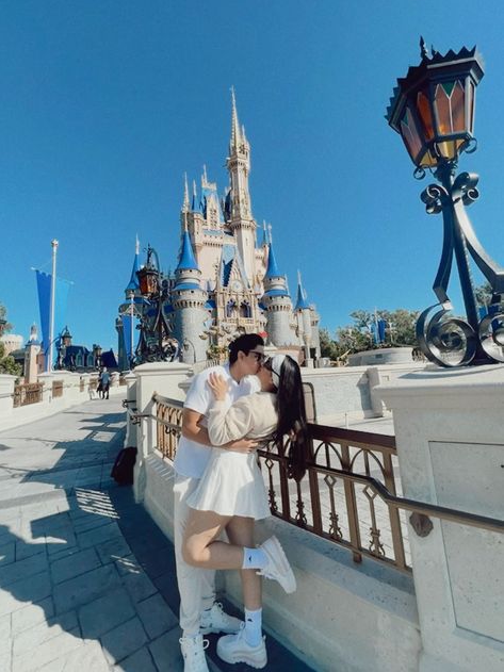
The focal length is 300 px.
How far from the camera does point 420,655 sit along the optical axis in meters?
1.40

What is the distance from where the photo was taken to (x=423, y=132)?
1.90 metres

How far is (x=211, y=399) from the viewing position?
1.85m

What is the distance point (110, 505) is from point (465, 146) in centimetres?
561

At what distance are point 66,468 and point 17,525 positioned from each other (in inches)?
94.3

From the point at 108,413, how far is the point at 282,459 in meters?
14.2

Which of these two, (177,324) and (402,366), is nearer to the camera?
(402,366)

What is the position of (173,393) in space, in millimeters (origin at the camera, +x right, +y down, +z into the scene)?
(-1369, 994, 5159)

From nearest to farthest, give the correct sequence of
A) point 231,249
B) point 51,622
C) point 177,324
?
point 51,622
point 177,324
point 231,249

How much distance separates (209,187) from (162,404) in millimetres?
63001

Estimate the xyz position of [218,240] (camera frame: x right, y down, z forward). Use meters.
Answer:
(-5.90, -17.04, 52.82)

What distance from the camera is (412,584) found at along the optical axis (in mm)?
1572

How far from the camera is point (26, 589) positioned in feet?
8.66

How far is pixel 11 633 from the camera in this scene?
85.8 inches

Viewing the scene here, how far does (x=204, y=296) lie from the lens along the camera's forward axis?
134 feet

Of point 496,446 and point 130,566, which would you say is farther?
point 130,566

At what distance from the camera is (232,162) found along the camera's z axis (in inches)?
2206

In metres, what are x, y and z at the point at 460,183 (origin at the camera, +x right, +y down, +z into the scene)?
(1.31, -0.96, 1.87)

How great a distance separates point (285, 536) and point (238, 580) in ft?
2.26

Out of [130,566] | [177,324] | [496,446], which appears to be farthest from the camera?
[177,324]

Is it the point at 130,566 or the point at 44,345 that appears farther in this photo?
the point at 44,345

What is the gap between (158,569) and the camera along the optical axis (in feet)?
9.35

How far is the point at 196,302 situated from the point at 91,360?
31.3m
